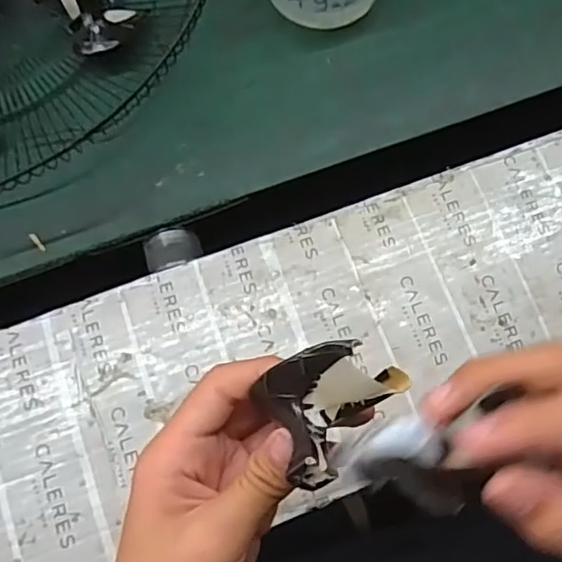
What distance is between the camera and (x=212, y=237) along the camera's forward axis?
50.6cm

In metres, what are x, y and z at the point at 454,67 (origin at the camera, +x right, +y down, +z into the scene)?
(0.155, -0.185, 0.496)

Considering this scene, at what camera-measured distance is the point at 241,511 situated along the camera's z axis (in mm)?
248

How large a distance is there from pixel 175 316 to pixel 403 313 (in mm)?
165

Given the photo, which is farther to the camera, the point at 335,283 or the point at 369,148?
the point at 369,148

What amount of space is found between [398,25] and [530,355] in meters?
0.41

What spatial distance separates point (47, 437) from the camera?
43.3 centimetres

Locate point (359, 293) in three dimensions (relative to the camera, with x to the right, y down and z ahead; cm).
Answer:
(6.2, 0.9, 42.9)

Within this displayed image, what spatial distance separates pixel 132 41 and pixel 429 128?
0.26 meters

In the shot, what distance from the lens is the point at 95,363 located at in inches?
17.48

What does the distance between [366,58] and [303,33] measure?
2.34 inches

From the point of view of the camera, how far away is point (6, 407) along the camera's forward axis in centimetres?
44.5

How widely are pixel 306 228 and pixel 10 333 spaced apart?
0.732 feet

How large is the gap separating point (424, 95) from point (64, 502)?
0.41m

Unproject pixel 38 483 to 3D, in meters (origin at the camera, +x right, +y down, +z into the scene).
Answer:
(-0.155, 0.136, 0.425)

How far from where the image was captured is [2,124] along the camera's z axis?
53.0 cm

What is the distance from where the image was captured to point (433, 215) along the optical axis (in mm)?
438

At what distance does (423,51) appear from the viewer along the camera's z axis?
0.50 m

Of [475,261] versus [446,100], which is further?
[446,100]

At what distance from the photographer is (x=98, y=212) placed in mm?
498
